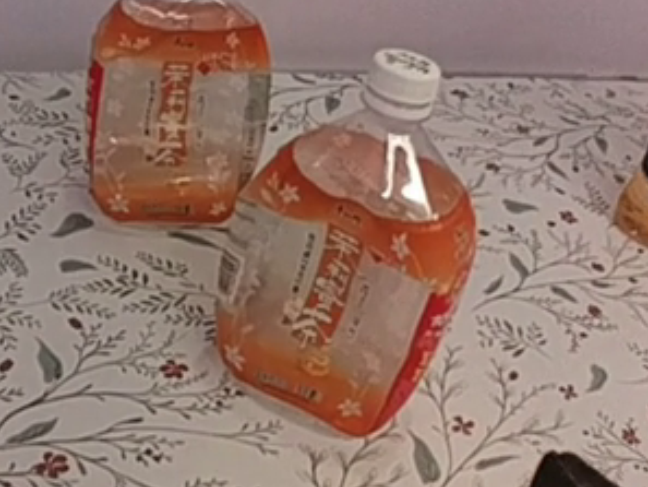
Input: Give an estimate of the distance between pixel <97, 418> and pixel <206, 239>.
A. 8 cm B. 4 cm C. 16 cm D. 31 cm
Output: C
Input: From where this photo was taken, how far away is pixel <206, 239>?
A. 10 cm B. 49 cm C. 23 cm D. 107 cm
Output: B
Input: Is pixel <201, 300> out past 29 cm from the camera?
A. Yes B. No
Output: A
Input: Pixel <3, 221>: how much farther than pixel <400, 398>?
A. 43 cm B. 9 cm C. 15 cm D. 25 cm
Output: B
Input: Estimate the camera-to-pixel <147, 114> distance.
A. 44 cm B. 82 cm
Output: A
